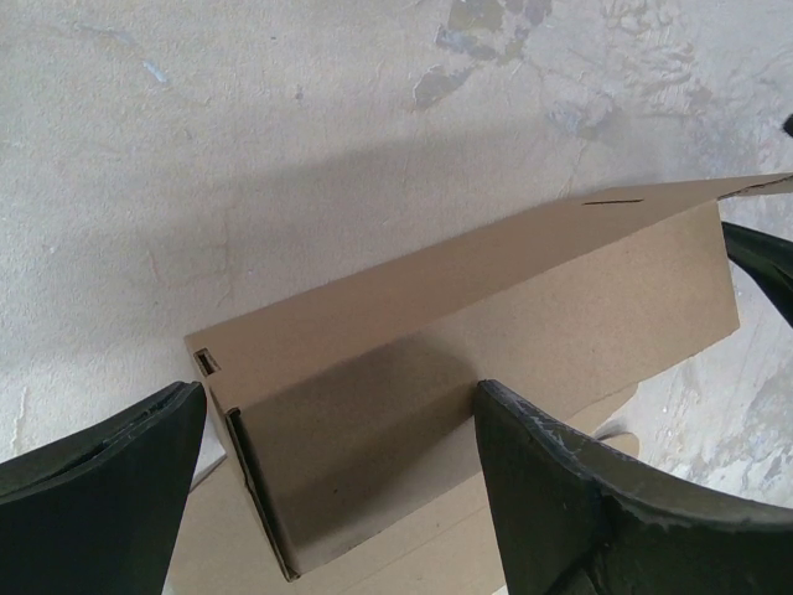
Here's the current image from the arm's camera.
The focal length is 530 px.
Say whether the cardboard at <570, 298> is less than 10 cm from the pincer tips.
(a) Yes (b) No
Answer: a
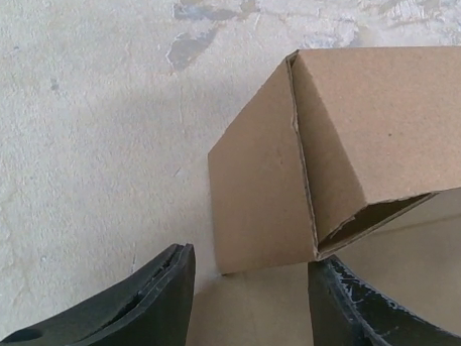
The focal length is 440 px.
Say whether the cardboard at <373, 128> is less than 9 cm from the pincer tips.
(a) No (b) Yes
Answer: b
